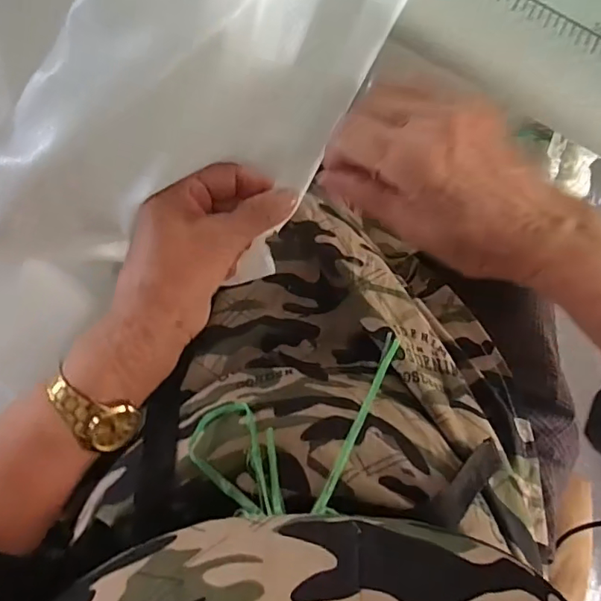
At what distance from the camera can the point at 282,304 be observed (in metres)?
0.441

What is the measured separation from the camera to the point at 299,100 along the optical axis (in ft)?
0.888

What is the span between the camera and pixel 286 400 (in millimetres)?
346

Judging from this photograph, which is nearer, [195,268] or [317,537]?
[317,537]

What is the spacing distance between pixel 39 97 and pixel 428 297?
0.380m

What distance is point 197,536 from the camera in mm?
242

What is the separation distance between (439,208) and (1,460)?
235 millimetres

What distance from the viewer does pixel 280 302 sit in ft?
1.450

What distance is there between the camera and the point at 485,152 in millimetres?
217

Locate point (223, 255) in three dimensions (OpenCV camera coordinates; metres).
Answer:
(-0.040, -0.025, 0.266)

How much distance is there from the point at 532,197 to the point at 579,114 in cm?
8.7

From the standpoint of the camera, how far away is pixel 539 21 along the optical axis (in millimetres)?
260

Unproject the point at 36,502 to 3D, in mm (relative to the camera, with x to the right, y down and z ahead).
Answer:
(-125, 95, 254)

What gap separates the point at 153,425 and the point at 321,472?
0.443ft

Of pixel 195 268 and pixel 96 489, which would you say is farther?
pixel 96 489

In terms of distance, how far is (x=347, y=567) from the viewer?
0.210 meters

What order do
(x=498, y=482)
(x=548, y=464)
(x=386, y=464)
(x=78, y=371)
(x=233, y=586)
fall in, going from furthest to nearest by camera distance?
(x=548, y=464) → (x=498, y=482) → (x=386, y=464) → (x=78, y=371) → (x=233, y=586)

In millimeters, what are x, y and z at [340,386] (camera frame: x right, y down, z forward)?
(30, 61, 362)

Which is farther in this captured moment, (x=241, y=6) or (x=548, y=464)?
(x=548, y=464)

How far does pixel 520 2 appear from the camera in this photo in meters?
0.260

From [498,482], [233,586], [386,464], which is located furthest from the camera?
[498,482]

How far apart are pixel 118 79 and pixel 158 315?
4.45 inches
